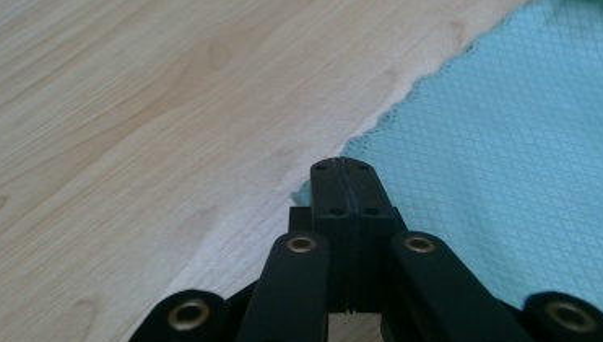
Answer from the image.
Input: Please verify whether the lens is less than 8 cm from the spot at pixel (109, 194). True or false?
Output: false
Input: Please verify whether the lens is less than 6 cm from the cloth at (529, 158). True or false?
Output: false
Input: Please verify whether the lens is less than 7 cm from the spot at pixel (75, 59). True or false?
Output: false
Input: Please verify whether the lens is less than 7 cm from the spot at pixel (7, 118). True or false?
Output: false
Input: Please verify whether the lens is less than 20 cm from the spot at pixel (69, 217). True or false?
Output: true
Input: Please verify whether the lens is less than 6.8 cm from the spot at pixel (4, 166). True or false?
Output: false
